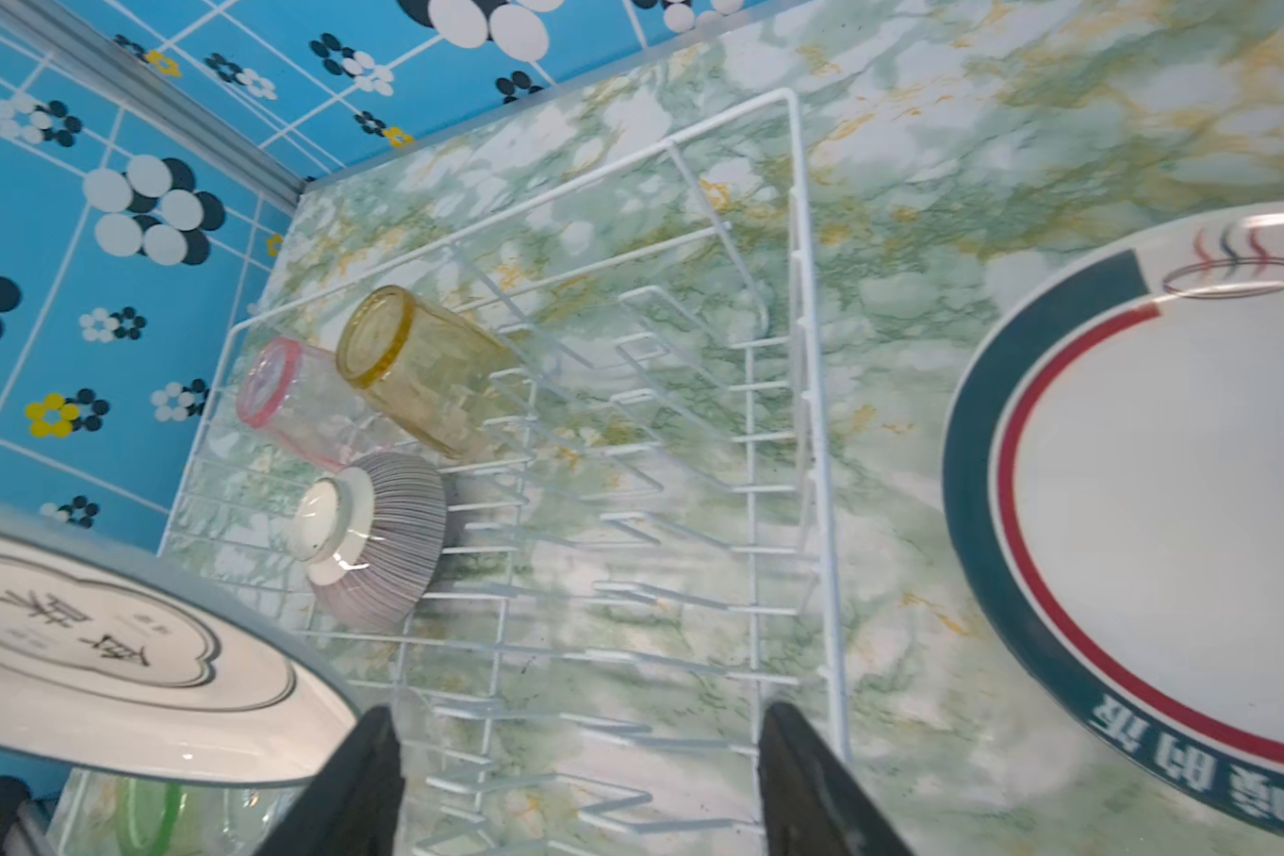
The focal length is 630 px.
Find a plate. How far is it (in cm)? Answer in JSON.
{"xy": [1188, 469], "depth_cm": 22.0}
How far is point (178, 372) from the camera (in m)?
0.789
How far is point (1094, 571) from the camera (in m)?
0.220
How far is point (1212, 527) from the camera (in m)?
0.211
